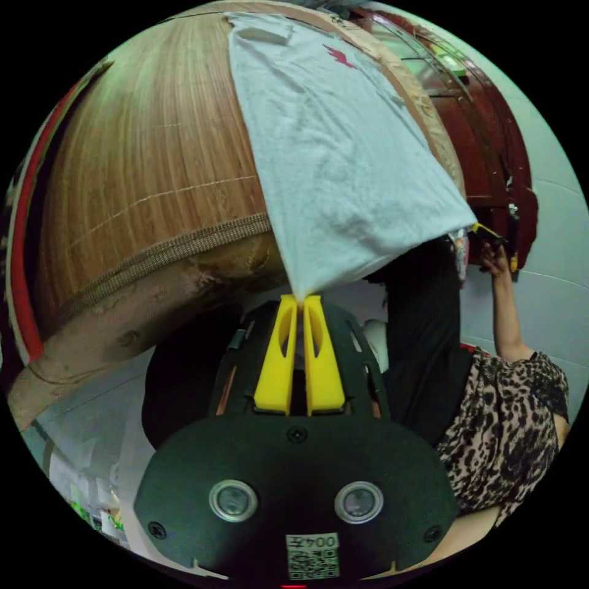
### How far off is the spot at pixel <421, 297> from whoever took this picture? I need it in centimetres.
48.8 centimetres

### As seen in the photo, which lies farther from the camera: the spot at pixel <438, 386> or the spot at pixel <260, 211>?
the spot at pixel <438, 386>

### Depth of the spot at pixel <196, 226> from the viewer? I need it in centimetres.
13.8 centimetres

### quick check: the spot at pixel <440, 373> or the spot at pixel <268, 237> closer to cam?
the spot at pixel <268, 237>

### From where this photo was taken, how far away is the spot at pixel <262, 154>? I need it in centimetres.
14.7 centimetres

